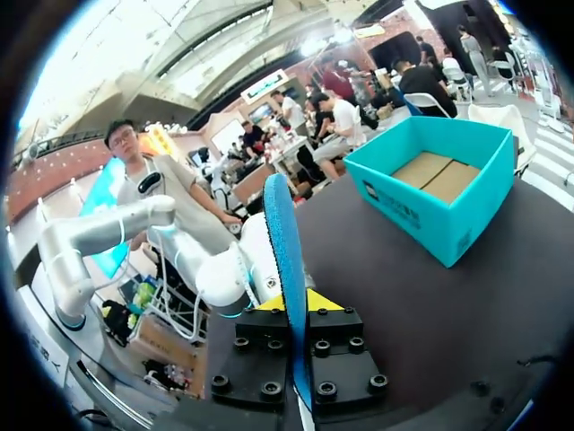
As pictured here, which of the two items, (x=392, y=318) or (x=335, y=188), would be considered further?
(x=335, y=188)

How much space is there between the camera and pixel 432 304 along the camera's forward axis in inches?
9.02

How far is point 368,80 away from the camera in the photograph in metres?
3.496

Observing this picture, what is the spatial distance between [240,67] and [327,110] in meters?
5.152

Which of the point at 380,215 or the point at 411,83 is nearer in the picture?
the point at 380,215

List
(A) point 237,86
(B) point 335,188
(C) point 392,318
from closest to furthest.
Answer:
(C) point 392,318, (B) point 335,188, (A) point 237,86

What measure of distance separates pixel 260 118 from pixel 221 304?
6.890 metres

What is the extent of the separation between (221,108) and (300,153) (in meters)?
5.362

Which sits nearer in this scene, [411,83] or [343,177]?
[343,177]

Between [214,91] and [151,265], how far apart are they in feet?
20.419

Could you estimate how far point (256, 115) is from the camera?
5847mm

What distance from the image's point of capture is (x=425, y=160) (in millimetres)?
486

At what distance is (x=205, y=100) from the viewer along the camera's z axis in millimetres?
5159

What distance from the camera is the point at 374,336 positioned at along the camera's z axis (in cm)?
25.5

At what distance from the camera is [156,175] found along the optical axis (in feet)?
2.430

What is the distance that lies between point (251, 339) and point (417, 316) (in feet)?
0.934

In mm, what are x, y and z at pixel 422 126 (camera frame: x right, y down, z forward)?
(378, -292, 438)

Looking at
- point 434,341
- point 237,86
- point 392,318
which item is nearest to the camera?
point 434,341

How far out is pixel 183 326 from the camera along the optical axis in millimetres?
1478

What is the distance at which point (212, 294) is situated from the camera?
0.288m

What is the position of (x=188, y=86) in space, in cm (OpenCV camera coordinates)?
(-362.0, -436.1, 417.2)

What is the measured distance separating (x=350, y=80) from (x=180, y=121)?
571.9 cm

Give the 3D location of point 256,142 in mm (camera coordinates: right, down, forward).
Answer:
(-830, -1477, 3276)
